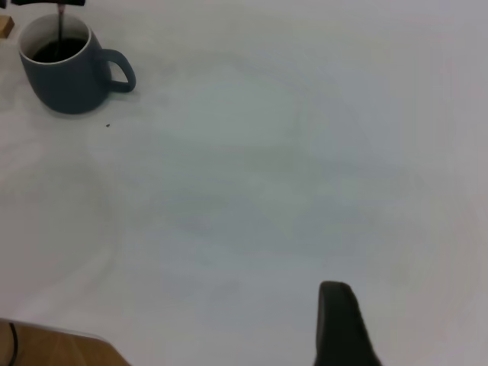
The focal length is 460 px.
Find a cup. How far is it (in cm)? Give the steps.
Location: (72, 85)
Endpoints: (29, 81), (100, 47)
Size in the image = √((100 - 29)² + (81 - 47)²) = 79 px
True size ≈ 9.5 cm
Depth = focal length × true size / size in the image = 460 × 9.5 / 79 = 55.3 cm
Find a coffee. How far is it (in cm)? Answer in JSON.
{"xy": [55, 52], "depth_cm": 59.0}
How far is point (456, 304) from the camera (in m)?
0.48
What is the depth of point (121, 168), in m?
0.55
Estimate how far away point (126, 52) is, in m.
0.65
